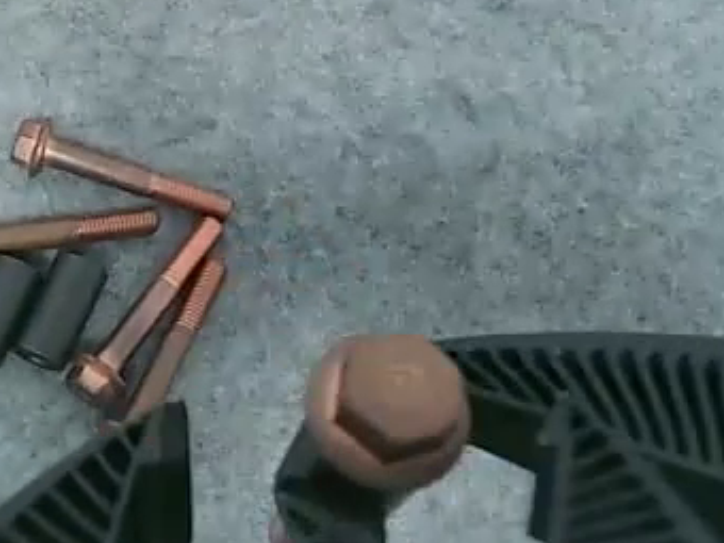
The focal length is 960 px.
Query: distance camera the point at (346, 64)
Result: About 35.6 cm.
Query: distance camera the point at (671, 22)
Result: About 41.4 cm.
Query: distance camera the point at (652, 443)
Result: About 12.7 cm.
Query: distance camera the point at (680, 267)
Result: About 38.2 cm.
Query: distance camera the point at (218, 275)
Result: About 30.7 cm.
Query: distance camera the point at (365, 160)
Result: About 34.8 cm.
